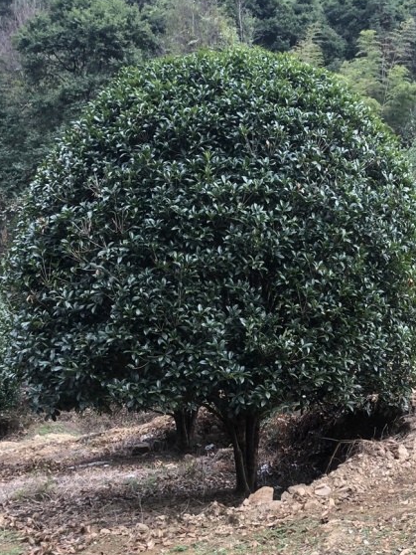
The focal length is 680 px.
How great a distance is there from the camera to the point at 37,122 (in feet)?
84.4

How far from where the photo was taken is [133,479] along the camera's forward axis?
6.95 metres

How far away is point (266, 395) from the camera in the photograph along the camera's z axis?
16.1ft

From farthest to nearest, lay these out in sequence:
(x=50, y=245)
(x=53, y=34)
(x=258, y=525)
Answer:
(x=53, y=34) > (x=50, y=245) > (x=258, y=525)

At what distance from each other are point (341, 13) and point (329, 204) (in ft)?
123

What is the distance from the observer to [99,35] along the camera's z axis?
83.8 ft

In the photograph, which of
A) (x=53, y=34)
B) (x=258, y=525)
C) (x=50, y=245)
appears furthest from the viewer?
(x=53, y=34)

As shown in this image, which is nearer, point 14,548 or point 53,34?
point 14,548

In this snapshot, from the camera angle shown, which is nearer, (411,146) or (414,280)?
(414,280)

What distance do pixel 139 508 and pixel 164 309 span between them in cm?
203

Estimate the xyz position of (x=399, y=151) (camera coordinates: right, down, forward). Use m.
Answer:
(1.74, -1.13, 6.23)

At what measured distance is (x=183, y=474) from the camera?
6955 mm

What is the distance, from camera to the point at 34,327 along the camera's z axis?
5.56 metres

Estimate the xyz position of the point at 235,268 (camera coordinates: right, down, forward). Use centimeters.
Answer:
(21, -6, 509)

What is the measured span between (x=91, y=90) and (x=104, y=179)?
20.3 m

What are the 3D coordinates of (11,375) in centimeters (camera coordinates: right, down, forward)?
(-164, 84, 589)

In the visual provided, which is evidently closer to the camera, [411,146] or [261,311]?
[261,311]

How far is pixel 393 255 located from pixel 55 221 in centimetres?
274

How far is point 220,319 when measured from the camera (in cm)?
501

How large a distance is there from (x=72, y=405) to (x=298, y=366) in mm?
1907

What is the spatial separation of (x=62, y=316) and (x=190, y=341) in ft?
3.61

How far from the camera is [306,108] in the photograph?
229 inches

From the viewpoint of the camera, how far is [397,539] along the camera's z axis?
3.90 metres
